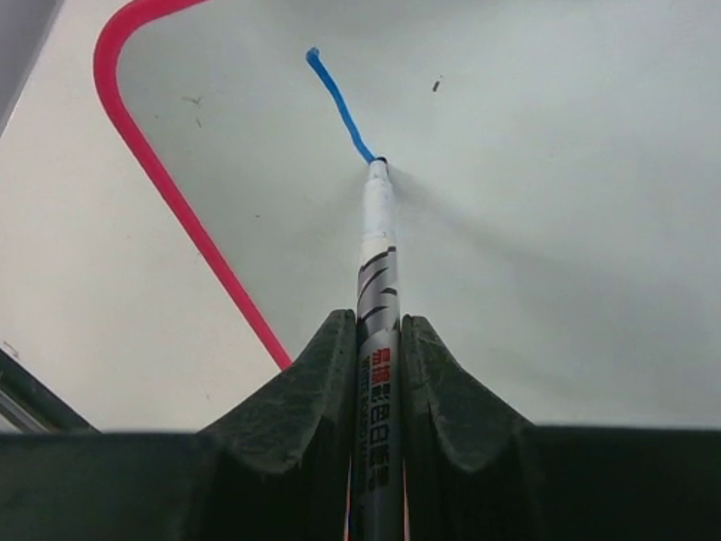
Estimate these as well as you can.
camera distance difference the silver marker near [377, 238] vs the spot at pixel [403, 448] (inches): 2.1
distance from camera to the spot at pixel [491, 268] (inches): 8.2
distance from camera to the spot at pixel [163, 299] (inches): 17.0
depth at the spot at pixel [641, 291] (inches): 8.4
the spot at pixel [151, 55] vs the spot at pixel [87, 321] farther: spot at pixel [87, 321]
dist the spot at pixel [641, 291] to the silver marker near [377, 238] (inches): 4.4
